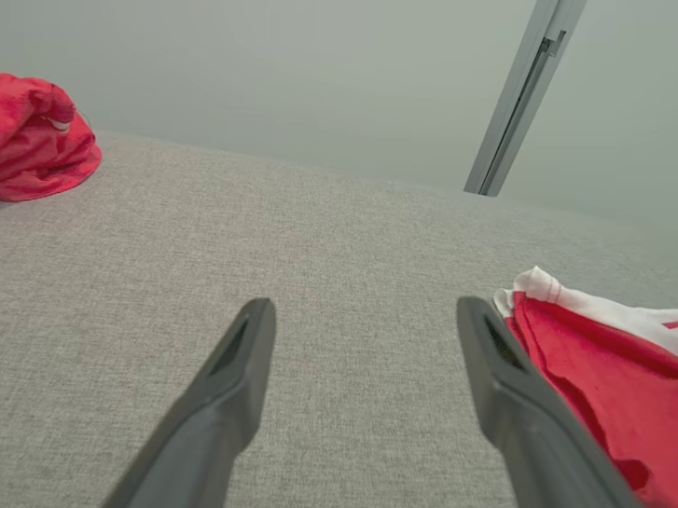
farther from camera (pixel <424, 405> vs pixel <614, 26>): pixel <614, 26>
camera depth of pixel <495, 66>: 26 inches
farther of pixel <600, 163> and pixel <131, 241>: pixel <600, 163>
